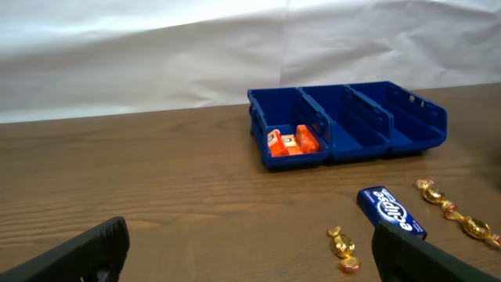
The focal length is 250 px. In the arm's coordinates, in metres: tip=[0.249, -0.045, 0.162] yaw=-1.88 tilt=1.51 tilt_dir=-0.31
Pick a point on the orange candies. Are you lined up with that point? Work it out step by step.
Orange candies: pixel (290, 142)
Going straight down, the gripper lands: below the picture
Gap right in the picture ≈ 0.056 m
Gap up in the picture ≈ 0.311 m
Picture right, in the arm's axes = (cos(yaw), sin(yaw)) = (cos(-1.88), sin(-1.88)) = (-0.304, -0.953)
Picture up, in the arm's axes = (-sin(yaw), cos(yaw)) = (0.953, -0.304)
Move = gap right × picture right + gap up × picture up = 0.056 × (-0.304, -0.953) + 0.311 × (0.953, -0.304) = (0.279, -0.148) m
New position = tip + move = (0.249, -0.045) + (0.279, -0.148) = (0.528, -0.193) m
Length of the move = √(0.279² + (-0.148)²) = 0.316 m
Lined up (within 0.02 m)? 0.316 ≥ 0.02, so no
